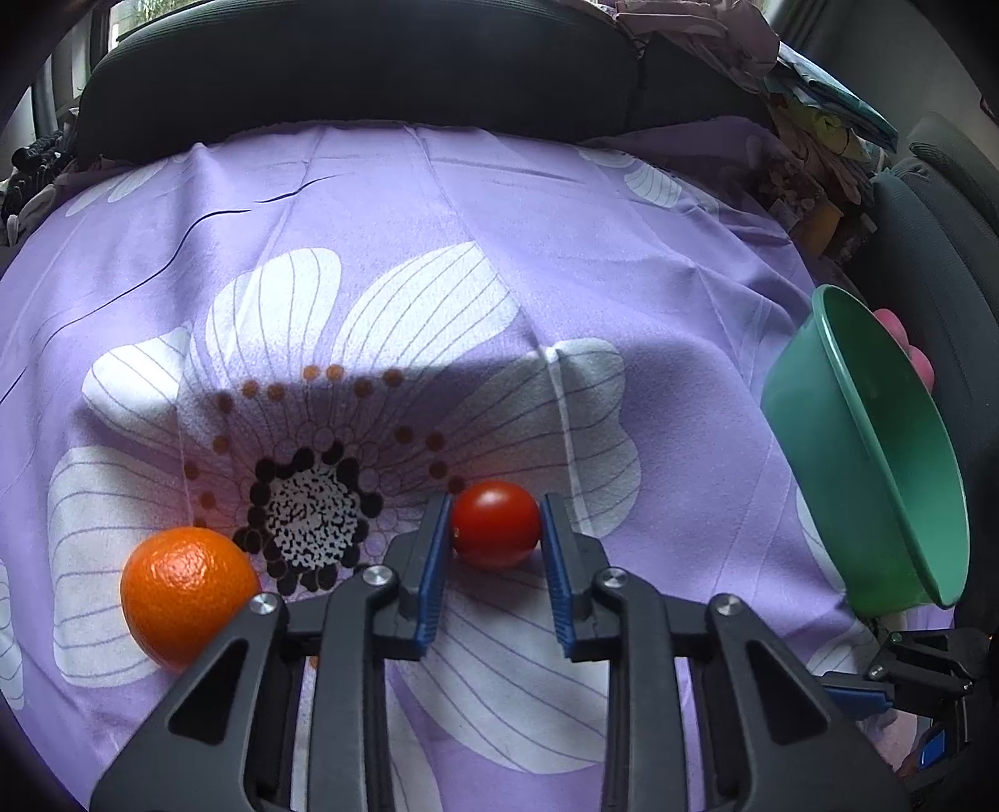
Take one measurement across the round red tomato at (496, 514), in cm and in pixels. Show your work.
Physical size ~ 2.7 cm
Edge pixels: (496, 480), (496, 569)
Apparent size = 569 - 480 = 89 px
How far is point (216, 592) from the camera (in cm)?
6.6
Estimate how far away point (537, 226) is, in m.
0.226
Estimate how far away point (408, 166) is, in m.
0.234
